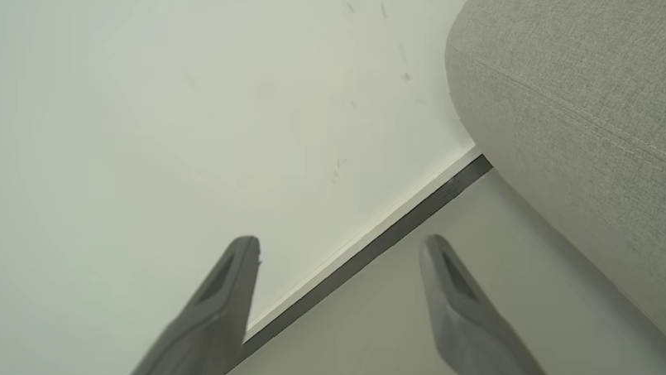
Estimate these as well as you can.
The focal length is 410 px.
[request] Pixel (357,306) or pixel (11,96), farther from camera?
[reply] Pixel (357,306).
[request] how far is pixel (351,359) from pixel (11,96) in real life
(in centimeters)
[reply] ~66.8 centimetres.
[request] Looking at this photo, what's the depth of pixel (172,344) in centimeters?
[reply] ~7.3 centimetres.
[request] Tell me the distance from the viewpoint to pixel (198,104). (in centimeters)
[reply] ~63.1 centimetres.
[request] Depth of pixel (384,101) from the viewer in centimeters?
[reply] ~66.1 centimetres.
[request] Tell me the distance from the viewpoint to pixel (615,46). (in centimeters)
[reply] ~25.3 centimetres.
